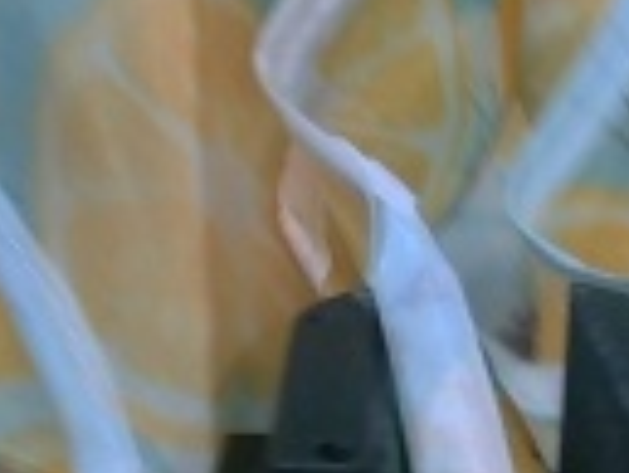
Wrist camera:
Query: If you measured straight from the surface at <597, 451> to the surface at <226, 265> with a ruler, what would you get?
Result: About 4.0 cm
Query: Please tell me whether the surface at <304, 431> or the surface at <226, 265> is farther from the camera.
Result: The surface at <226, 265>
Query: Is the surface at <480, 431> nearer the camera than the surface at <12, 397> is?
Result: Yes
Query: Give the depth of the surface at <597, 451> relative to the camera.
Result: About 8.7 cm
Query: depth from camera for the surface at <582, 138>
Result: About 13.7 cm
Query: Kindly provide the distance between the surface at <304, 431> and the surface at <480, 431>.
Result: About 1.6 cm
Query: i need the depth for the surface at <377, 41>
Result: About 13.6 cm
